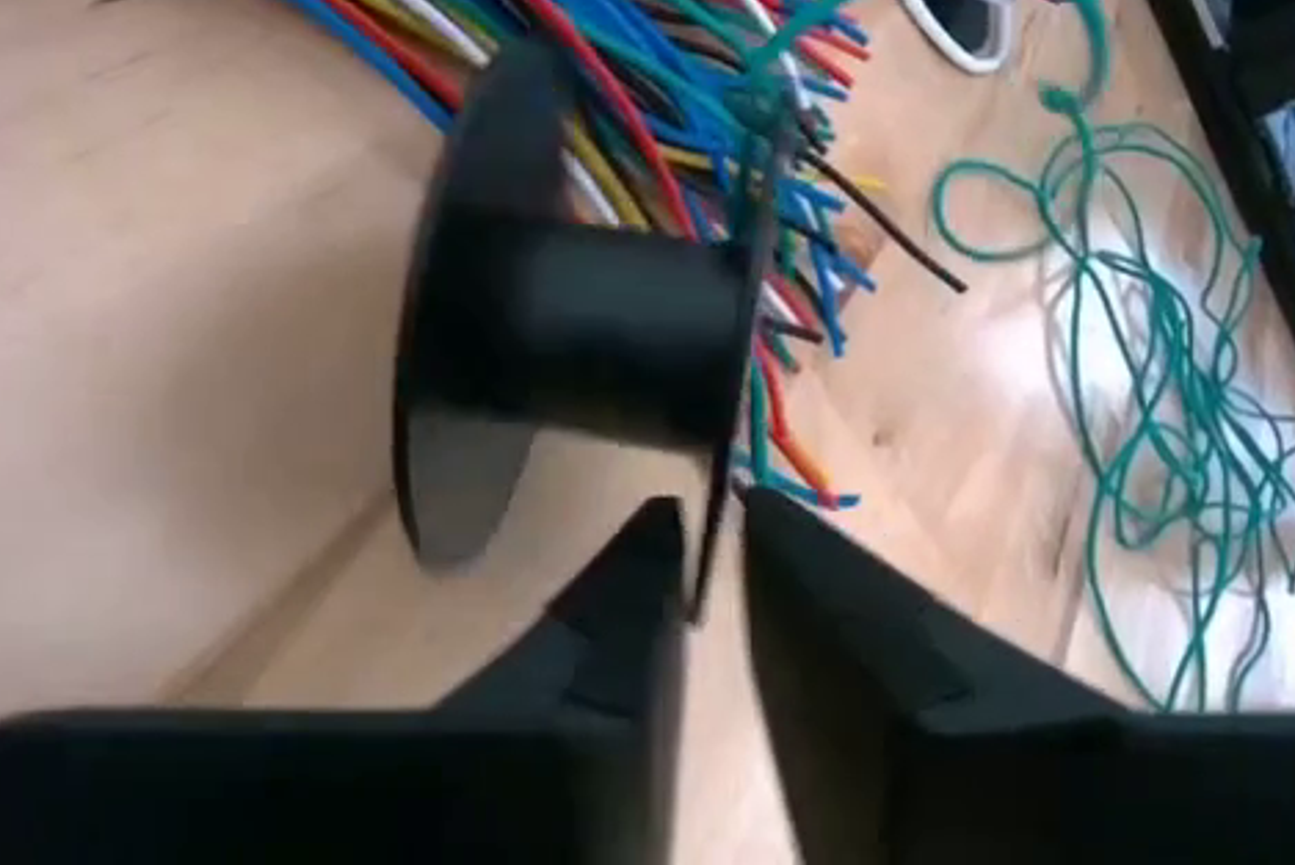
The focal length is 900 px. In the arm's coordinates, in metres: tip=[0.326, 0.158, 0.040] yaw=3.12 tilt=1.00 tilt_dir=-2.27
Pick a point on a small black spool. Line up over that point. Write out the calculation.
Small black spool: pixel (578, 324)
Going straight down, the gripper lands at: (516, 568)
Gap right in the image ~ -0.023 m (as if seen from straight overhead; perspective puts the point's pixel right of the landing spot)
Gap up in the image ~ 0.019 m
Image right, in the arm's axes = (cos(yaw), sin(yaw)) = (cos(3.12), sin(3.12)) = (-1.000, 0.022)
Image up, in the arm's axes = (-sin(yaw), cos(yaw)) = (-0.022, -1.000)
Move = gap right * image right + gap up * image up = -0.023 * (-1.000, 0.022) + 0.019 * (-0.022, -1.000) = (0.023, -0.020) m
New position = tip + move = (0.326, 0.158) + (0.023, -0.020) = (0.349, 0.138) m
Distance to move = sqrt(0.023**2 + (-0.020)**2) = 0.030 m
Lined up already (within 0.02 m)? 0.030 >= 0.02, so no
